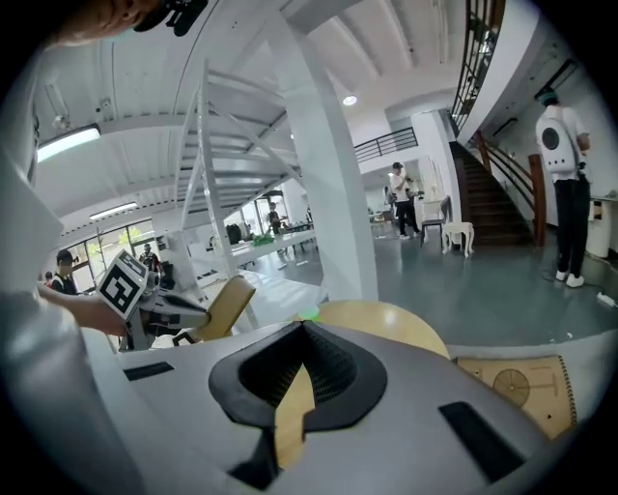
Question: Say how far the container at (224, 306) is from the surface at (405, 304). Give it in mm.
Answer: Estimated: 1432 mm.

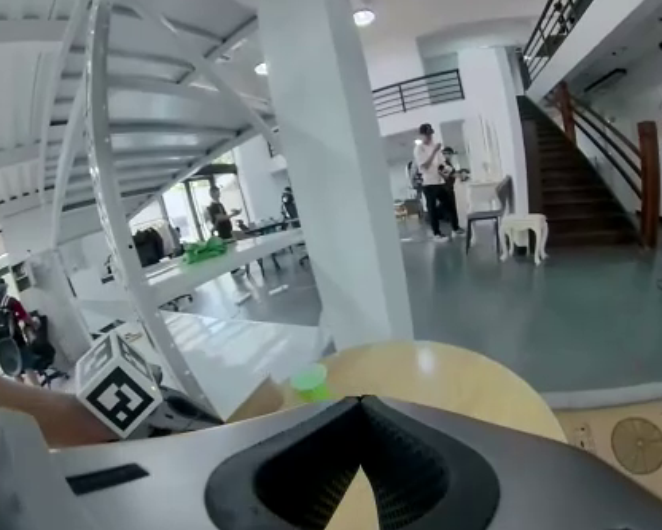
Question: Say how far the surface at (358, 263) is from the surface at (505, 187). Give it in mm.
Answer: Estimated: 2388 mm.

